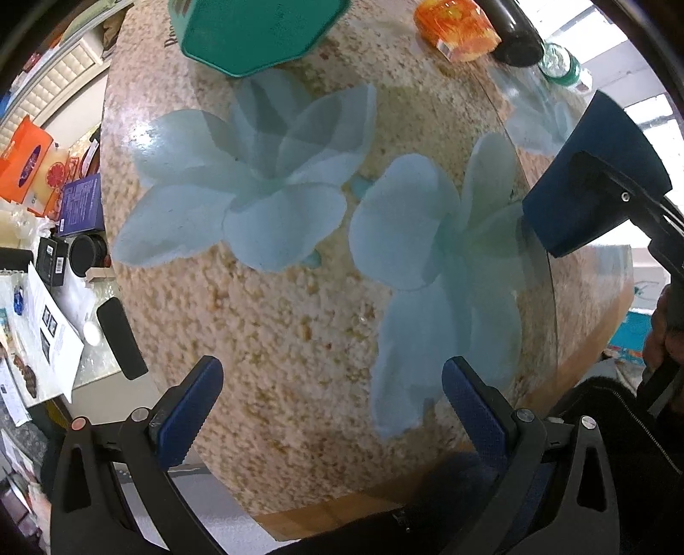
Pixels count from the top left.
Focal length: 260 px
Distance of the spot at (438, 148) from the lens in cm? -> 15.8
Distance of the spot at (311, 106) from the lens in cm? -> 14.4
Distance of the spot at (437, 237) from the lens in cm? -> 16.0
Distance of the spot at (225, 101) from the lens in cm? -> 13.4
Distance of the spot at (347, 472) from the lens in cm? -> 16.1
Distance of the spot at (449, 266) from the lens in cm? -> 16.3
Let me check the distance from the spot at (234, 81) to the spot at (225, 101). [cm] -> 2.0
